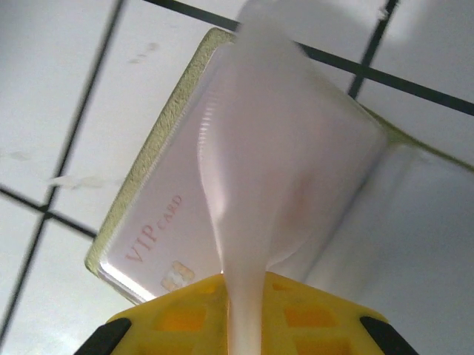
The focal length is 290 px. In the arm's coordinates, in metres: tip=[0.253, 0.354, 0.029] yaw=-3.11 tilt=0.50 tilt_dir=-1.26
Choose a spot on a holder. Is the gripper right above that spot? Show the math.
Holder: pixel (152, 146)
Going straight down, the gripper lands at: (250, 270)
Gap right in the image ≈ -0.038 m
Gap up in the image ≈ 0.049 m
Image right, in the arm's axes = (cos(yaw), sin(yaw)) = (cos(-3.11), sin(-3.11)) = (-1.000, -0.032)
Image up, in the arm's axes = (-sin(yaw), cos(yaw)) = (0.032, -1.000)
Move = gap right * image right + gap up * image up = -0.038 * (-1.000, -0.032) + 0.049 * (0.032, -1.000) = (0.040, -0.048) m
New position = tip + move = (0.253, 0.354) + (0.040, -0.048) = (0.293, 0.306) m
Distance to move = sqrt(0.040^2 + (-0.048)^2) = 0.062 m
Lined up (within 0.02 m)? 0.062 >= 0.02, so no
